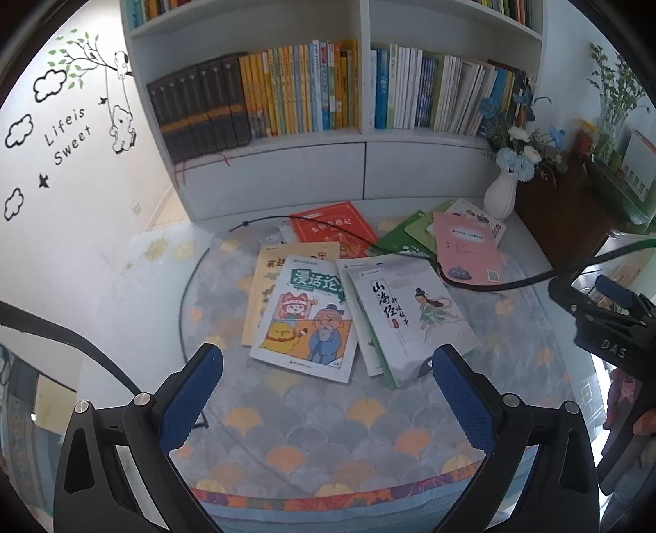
> Which direction, right or left, would a camera pan that heads toward the pink book at <468, 256>?
right
> Sorting the yellow book at <267, 58> and the cartoon-cover book at <306, 332> by pixel row counted from the top, smallest first, which ends up first in the list: the cartoon-cover book at <306, 332> or the yellow book at <267, 58>?
the yellow book
> If you cut the photo vertically between the red book at <342, 215> and the pink book at <468, 256>, would the pink book at <468, 256> be on the right-hand piece?
yes
> Suppose the image is mirrored top-to-bottom; is the yellow book at <267, 58> then positioned higher in it than the cartoon-cover book at <306, 332>?
no
> If the yellow book at <267, 58> gets picked up only if it is not closer to the camera than the red book at <342, 215>, does the yellow book at <267, 58> get picked up?
no
